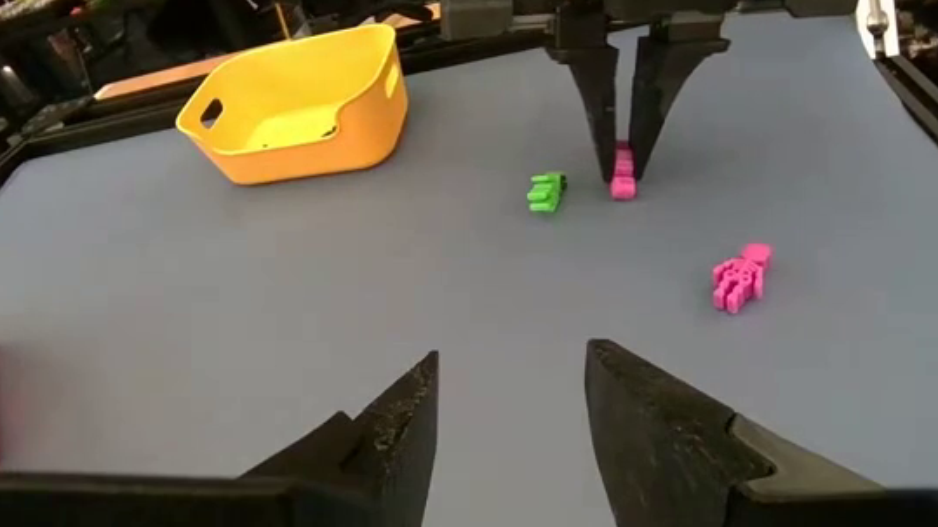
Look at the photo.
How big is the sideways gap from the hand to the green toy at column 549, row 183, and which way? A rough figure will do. Right by 4 cm
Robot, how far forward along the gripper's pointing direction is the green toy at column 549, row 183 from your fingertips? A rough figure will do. ~20 cm
